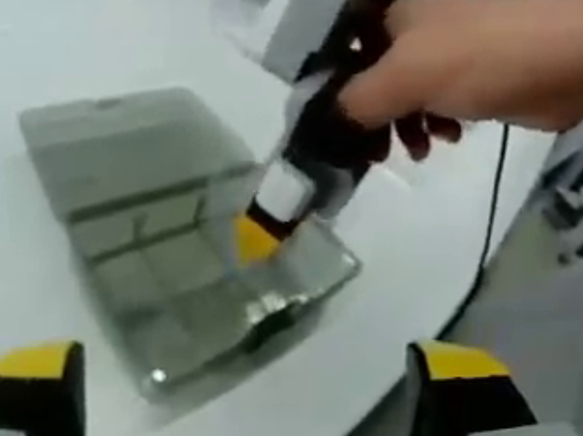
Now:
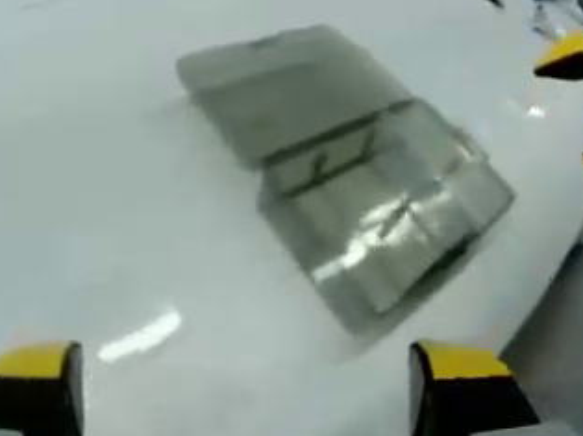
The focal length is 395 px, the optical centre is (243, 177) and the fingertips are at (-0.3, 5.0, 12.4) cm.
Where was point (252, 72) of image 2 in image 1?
[94, 132]
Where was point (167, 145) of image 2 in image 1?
[6, 196]
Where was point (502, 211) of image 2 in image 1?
[346, 279]
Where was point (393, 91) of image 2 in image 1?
[234, 156]
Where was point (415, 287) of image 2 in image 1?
[225, 357]
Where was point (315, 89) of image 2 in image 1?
[150, 151]
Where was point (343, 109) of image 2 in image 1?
[171, 172]
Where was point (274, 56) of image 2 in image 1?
[120, 116]
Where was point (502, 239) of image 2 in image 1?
[349, 307]
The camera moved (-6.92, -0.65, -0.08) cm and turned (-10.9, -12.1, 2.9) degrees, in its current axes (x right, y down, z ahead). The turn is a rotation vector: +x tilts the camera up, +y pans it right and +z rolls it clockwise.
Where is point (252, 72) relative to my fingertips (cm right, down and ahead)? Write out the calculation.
Match in image 1: (94, 132)
Lens distortion: too large to triangulate
Depth by eye ≈ 32.4 cm
Right of the camera ≈ 0.8 cm
Down from the camera ≈ -8.8 cm
Offset = (right, down, depth) − fingertips = (0.8, -8.8, 32.4) − (-0.3, 5.0, 12.4) = (1.1, -13.8, 20.0) cm
Between the fingers? no
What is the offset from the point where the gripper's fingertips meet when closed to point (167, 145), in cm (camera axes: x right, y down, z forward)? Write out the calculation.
Match in image 1: (6, 196)
Lens distortion: too large to triangulate
Depth by eye ≈ 29.4 cm
Right of the camera ≈ -5.8 cm
Down from the camera ≈ -2.5 cm
Offset = (right, down, depth) − fingertips = (-5.8, -2.5, 29.4) − (-0.3, 5.0, 12.4) = (-5.5, -7.5, 17.0) cm
Between the fingers? no
